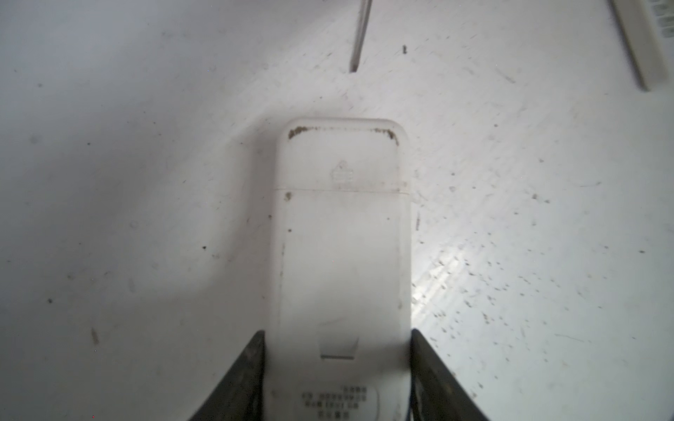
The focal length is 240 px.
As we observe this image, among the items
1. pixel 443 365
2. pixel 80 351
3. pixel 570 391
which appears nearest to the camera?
pixel 443 365

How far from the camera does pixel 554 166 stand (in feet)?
0.543

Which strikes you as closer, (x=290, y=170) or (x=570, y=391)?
(x=290, y=170)

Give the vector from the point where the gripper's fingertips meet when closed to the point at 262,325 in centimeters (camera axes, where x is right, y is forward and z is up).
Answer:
(-4.1, 4.0, -1.3)

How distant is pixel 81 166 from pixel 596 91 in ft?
1.129

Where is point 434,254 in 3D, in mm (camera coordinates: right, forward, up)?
(62, 149, -29)

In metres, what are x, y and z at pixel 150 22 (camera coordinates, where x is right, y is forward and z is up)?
(-0.112, 0.144, 0.103)

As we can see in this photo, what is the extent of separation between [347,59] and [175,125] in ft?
0.370

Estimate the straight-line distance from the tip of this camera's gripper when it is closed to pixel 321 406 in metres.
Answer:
0.020

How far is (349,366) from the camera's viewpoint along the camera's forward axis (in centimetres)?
8.2

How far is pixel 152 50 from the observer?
14.2 cm

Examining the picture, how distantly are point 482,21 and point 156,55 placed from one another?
0.721 feet

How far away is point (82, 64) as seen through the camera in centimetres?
13.7

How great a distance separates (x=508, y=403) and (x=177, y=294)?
0.670 ft

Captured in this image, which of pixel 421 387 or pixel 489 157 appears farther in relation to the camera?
pixel 489 157

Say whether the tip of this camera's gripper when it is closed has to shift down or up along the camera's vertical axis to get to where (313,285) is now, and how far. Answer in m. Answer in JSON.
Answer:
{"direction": "up", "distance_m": 0.024}

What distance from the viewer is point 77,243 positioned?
0.128 meters

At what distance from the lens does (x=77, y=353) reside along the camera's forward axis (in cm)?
12.2

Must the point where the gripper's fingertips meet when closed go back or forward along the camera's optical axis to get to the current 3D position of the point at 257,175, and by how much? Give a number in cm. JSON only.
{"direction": "forward", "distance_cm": 4.8}

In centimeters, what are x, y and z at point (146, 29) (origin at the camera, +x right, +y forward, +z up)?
(-11.4, 14.3, 9.9)

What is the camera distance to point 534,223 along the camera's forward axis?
6.26 inches

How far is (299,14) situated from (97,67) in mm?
124

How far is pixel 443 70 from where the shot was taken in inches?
6.43

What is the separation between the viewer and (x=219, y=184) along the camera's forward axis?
0.139m

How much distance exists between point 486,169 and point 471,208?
2.7cm

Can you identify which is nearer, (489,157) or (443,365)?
(443,365)

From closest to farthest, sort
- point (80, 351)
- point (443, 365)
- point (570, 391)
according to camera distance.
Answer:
point (443, 365), point (80, 351), point (570, 391)
